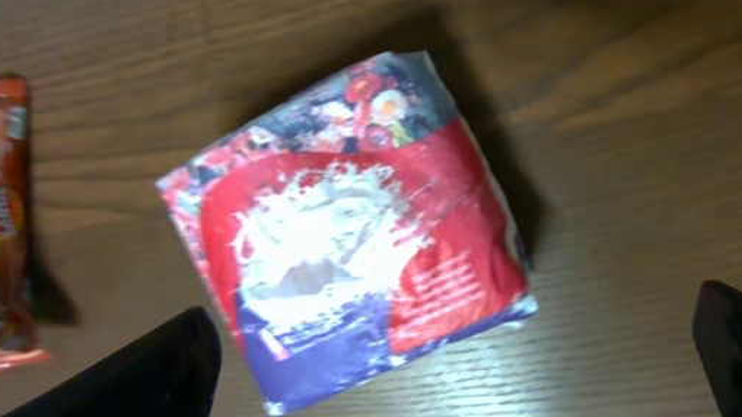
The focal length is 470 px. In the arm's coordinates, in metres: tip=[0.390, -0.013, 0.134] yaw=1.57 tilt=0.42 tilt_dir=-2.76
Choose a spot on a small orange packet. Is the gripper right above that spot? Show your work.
Small orange packet: pixel (10, 349)
Going straight down, the gripper lands at: (481, 244)
Offset right in the image ≈ -0.257 m
Offset up in the image ≈ -0.073 m
Image right, in the arm's axes = (cos(yaw), sin(yaw)) = (cos(1.57), sin(1.57)) = (0.001, 1.000)
Image up, in the arm's axes = (-sin(yaw), cos(yaw)) = (-1.000, 0.001)
Move = offset right * image right + offset up * image up = -0.257 * (0.001, 1.000) + (-0.073) * (-1.000, 0.001) = (0.073, -0.257) m
Target = tip + move = (0.390, -0.013) + (0.073, -0.257) = (0.463, -0.270) m
Distance to move = sqrt(0.073^2 + (-0.257)^2) = 0.267 m
Lined up (within 0.02 m)? 0.267 >= 0.02, so no
